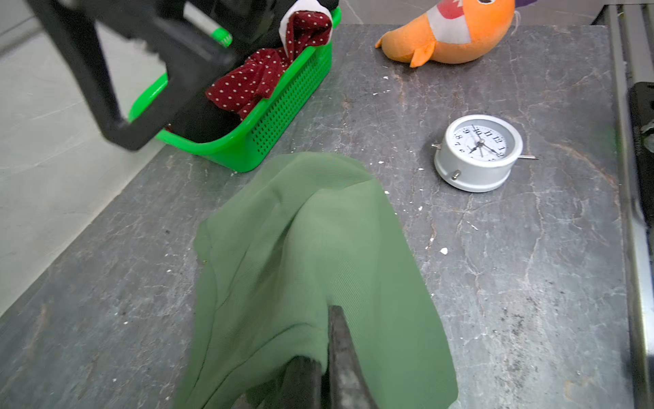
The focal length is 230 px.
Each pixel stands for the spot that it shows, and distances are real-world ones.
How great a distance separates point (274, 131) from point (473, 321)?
0.36m

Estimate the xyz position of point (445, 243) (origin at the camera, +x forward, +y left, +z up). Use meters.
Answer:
(0.266, -0.138, -0.053)

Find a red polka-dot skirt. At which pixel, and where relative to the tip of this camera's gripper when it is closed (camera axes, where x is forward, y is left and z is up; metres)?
(262, 75), offset (0.227, 0.091, 0.208)

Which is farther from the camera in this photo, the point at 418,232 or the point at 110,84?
the point at 418,232

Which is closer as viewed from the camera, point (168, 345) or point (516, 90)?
point (168, 345)

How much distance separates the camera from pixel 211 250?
1.005ft

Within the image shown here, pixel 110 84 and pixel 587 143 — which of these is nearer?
pixel 110 84

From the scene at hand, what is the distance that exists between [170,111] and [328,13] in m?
0.34

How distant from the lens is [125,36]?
0.08 meters

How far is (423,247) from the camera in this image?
26.9 centimetres

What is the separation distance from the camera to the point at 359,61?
0.49 meters

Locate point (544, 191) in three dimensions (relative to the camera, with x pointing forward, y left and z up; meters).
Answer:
(0.273, -0.260, 0.003)

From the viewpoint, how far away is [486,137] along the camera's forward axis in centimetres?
28.6

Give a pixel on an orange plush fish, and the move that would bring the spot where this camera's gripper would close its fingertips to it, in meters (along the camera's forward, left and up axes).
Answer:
[449,32], offset (0.266, -0.194, 0.291)

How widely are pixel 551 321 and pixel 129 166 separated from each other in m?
0.68

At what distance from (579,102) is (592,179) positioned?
13.1cm

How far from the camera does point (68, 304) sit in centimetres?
33.1

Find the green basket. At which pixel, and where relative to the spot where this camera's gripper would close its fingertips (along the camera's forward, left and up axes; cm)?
(283,117), offset (30.1, 7.5, 17.7)

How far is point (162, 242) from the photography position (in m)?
0.35

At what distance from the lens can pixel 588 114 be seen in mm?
314
